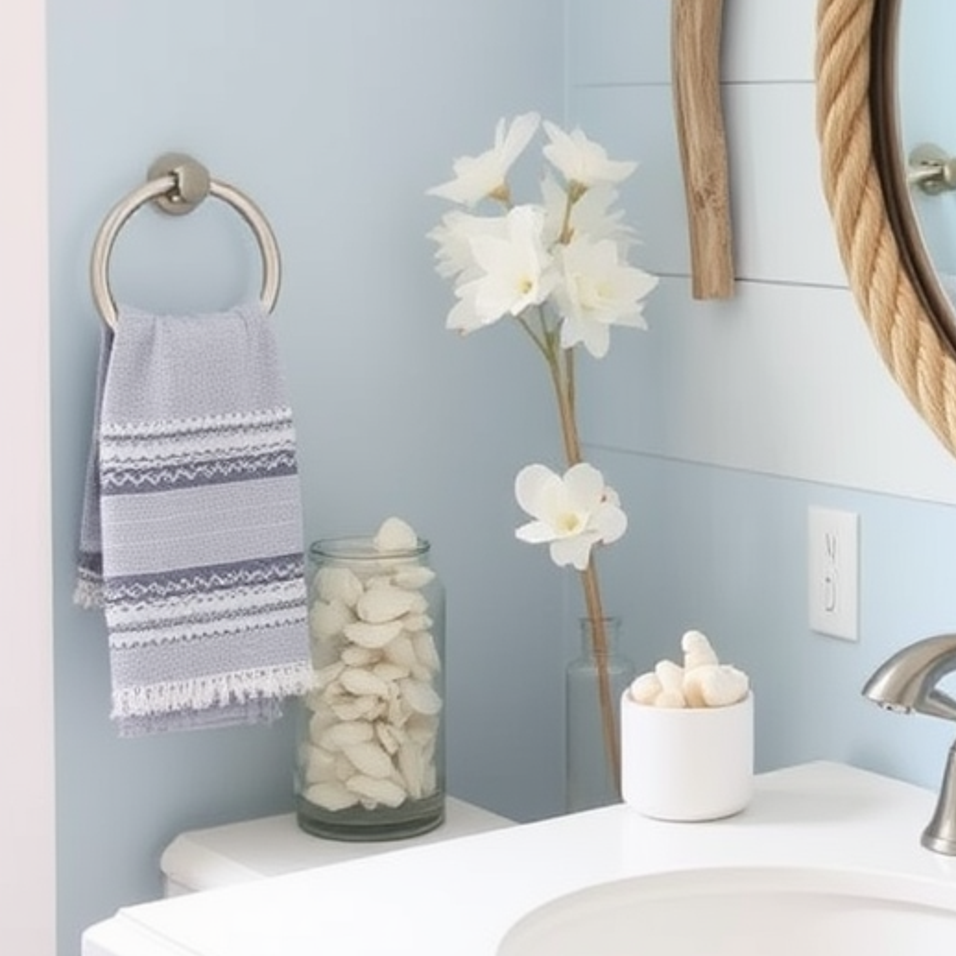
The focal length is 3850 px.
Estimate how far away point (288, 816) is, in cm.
276.5
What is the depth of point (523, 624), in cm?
290.3
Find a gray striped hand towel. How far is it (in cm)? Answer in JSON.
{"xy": [192, 523], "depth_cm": 262.1}
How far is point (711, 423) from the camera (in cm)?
276.5
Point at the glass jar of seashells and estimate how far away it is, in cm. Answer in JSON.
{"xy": [371, 689], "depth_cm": 268.2}
